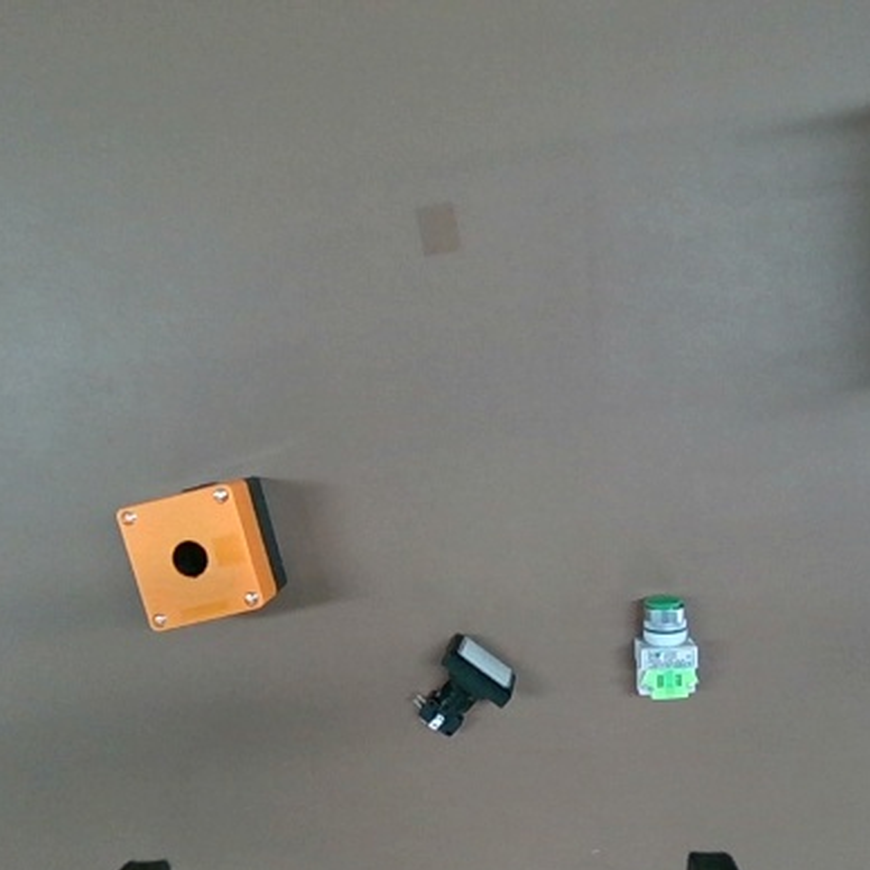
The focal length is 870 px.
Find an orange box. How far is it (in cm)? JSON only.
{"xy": [202, 550], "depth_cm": 52.5}
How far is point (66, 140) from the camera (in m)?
0.54
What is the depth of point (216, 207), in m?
0.54
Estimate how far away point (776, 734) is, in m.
0.60
